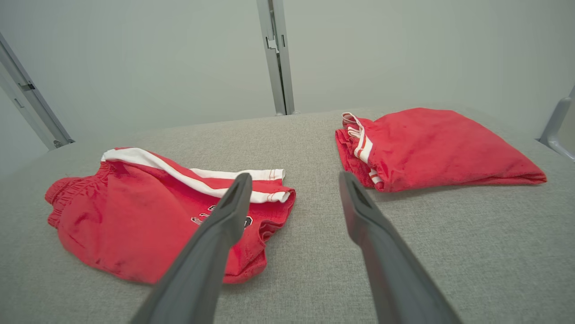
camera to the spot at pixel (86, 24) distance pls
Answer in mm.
Approx. 745 mm.
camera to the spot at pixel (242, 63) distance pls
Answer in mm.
Approx. 795 mm.
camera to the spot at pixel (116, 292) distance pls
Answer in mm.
Approx. 206 mm.
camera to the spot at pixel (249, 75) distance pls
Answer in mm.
Approx. 814 mm.
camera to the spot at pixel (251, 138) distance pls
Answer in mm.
Approx. 410 mm.
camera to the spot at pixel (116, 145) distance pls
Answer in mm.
Approx. 479 mm.
